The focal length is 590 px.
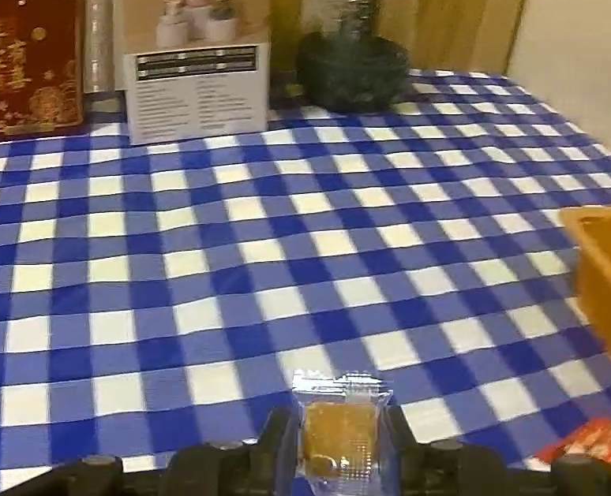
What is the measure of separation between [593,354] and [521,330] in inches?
2.12

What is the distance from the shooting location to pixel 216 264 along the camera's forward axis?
0.407 meters

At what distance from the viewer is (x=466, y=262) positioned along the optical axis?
1.411ft

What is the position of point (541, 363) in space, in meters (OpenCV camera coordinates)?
(0.151, 0.074, 0.352)

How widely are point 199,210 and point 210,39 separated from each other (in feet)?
0.520

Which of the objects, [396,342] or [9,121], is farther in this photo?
[9,121]

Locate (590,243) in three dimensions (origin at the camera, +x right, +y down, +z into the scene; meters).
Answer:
(0.185, -0.005, 0.352)

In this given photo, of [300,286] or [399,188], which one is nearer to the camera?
[300,286]

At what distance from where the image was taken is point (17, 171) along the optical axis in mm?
476

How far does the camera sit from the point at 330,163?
0.527m

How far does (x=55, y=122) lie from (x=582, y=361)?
0.497 m

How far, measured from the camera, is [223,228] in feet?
1.440

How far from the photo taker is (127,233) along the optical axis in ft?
1.394

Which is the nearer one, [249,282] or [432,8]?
[249,282]

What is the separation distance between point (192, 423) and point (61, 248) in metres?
0.182

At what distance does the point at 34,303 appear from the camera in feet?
1.165

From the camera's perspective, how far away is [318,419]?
0.141m
